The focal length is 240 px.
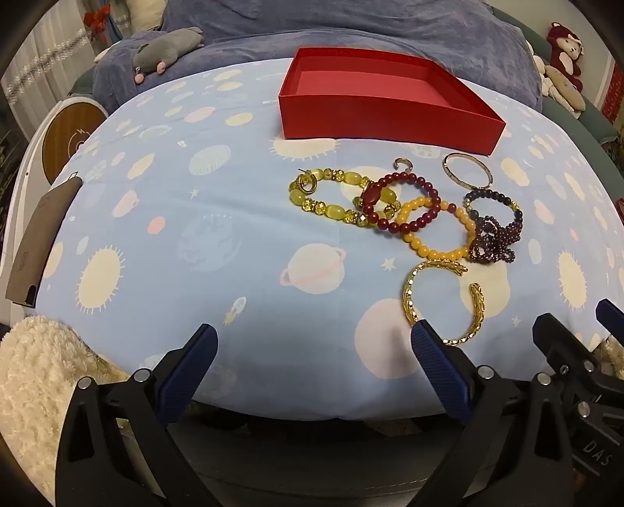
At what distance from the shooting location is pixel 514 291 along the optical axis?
132mm

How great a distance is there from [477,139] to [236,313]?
28.1 cm

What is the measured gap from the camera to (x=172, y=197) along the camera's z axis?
0.624ft

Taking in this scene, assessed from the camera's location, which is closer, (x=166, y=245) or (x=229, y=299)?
(x=229, y=299)

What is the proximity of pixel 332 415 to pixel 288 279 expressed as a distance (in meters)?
0.09

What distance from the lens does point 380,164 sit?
19.8 centimetres

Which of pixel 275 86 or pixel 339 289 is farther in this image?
pixel 275 86

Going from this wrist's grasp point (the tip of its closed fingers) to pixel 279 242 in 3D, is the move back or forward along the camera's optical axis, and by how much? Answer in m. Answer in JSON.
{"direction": "forward", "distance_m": 0.031}

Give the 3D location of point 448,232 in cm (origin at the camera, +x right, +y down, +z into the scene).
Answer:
(10.2, -1.6, 16.0)

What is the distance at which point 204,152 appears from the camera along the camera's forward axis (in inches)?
8.70

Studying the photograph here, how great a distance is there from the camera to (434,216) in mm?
160

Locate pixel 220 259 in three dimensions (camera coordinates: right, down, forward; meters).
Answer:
(-0.063, 0.004, 0.156)

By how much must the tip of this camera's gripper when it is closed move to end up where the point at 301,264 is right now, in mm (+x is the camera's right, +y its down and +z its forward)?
(-7, -28, 22)

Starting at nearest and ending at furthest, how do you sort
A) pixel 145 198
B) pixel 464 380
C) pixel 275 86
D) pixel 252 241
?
pixel 464 380 → pixel 252 241 → pixel 145 198 → pixel 275 86

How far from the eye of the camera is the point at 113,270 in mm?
154

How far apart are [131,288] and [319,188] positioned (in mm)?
171

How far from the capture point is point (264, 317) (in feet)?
0.45

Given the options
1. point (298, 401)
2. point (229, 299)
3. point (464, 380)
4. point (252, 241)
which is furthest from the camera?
point (252, 241)

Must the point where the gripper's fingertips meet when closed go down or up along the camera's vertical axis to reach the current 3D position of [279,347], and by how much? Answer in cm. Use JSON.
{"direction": "down", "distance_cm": 1.8}

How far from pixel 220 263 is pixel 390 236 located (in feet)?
0.39

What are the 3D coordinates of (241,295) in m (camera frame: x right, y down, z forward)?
(-0.044, 0.026, 0.143)

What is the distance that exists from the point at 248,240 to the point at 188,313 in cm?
6.5

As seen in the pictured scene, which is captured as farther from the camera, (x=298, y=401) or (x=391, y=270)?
(x=391, y=270)

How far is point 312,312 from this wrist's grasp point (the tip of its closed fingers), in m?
0.006

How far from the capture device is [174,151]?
0.23 metres

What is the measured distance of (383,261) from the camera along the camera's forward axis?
0.15 m
